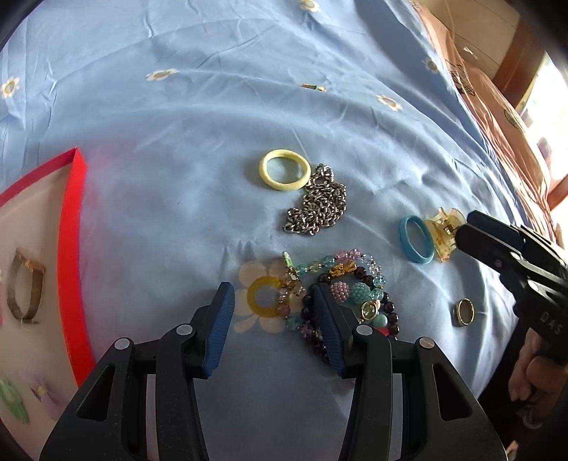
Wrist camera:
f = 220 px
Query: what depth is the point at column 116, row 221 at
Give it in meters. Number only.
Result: 0.130
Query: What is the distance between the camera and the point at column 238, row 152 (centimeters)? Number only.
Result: 16.4
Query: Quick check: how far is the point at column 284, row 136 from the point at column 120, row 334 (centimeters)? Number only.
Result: 19.0
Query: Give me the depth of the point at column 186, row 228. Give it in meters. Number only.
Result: 0.134
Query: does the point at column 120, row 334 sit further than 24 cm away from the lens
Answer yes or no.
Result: no
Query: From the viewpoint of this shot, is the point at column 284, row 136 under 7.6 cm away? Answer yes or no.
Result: no
